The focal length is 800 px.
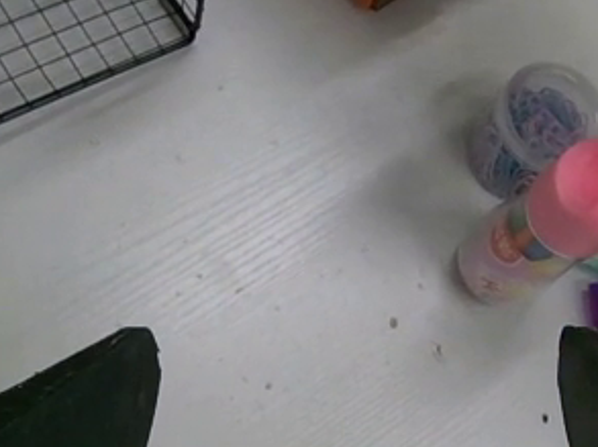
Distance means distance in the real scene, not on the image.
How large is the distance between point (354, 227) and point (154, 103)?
0.120 meters

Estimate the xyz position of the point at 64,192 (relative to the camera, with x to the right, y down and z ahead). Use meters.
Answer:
(-0.112, -0.014, 0.398)

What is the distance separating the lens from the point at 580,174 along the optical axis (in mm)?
300

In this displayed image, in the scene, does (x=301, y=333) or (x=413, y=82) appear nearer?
(x=301, y=333)

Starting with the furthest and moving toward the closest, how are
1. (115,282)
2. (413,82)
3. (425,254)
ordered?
(413,82)
(425,254)
(115,282)

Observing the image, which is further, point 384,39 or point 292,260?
point 384,39

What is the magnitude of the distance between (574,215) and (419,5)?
0.211 m

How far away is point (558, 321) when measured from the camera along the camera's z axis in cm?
41.5

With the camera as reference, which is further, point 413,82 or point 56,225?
point 413,82

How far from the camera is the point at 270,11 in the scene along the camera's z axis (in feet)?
1.471

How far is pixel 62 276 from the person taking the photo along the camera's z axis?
385 millimetres

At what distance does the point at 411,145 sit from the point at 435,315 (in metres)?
0.095

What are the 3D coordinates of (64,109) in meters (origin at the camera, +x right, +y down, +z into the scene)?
(-0.115, -0.056, 0.412)

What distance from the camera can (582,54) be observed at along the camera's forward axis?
47.4 cm

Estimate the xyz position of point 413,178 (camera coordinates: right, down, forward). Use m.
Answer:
(0.062, -0.024, 0.429)

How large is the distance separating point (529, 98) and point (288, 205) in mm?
135

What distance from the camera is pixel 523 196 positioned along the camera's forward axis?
33.7cm

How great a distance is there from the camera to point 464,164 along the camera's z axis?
1.433ft

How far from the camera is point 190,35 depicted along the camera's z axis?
42.8 cm

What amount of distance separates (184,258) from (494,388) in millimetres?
169

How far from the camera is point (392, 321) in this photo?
1.317 ft

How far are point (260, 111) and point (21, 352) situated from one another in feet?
0.547

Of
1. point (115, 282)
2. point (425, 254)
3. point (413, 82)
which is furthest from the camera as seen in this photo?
point (413, 82)
